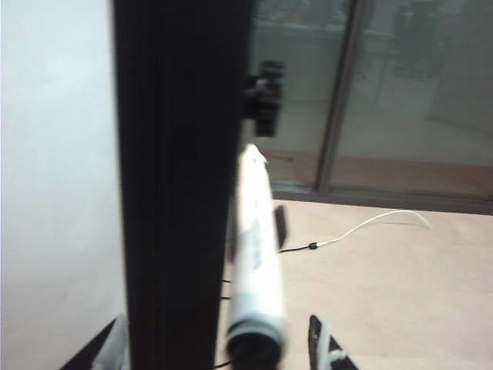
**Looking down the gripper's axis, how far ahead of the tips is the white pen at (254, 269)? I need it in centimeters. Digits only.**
1.2

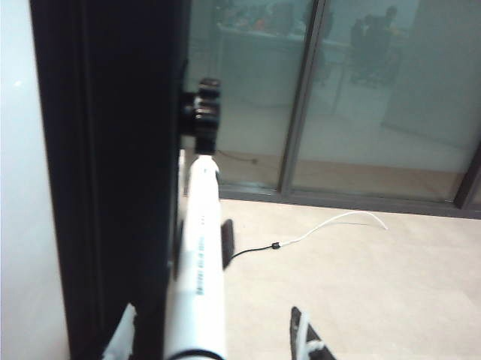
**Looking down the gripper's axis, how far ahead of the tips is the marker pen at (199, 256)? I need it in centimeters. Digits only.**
1.6

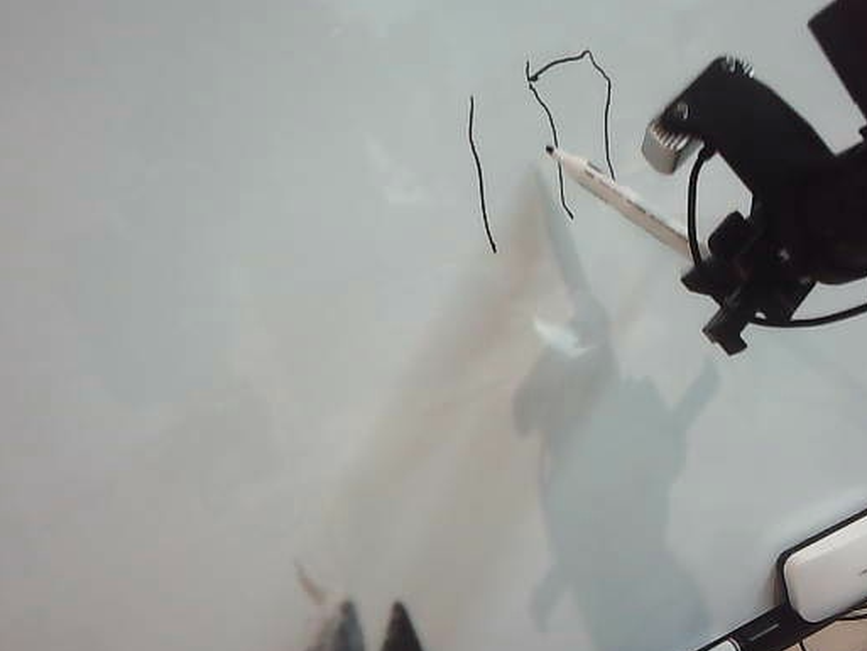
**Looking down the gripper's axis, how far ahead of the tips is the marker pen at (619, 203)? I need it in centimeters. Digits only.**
40.1

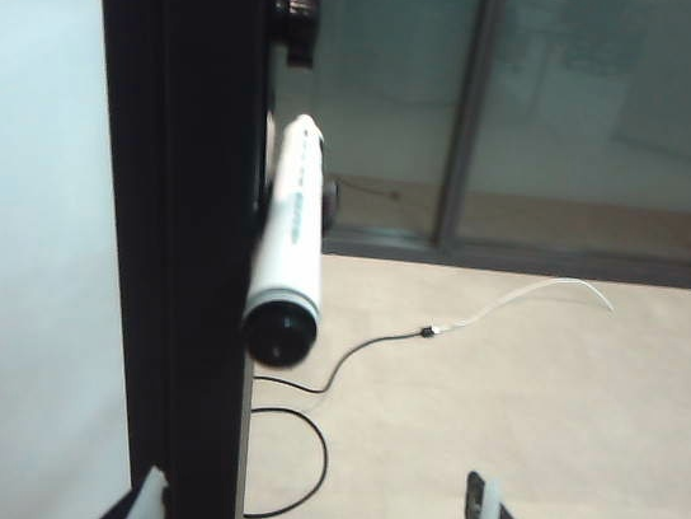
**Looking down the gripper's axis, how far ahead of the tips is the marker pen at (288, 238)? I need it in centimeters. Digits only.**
5.3

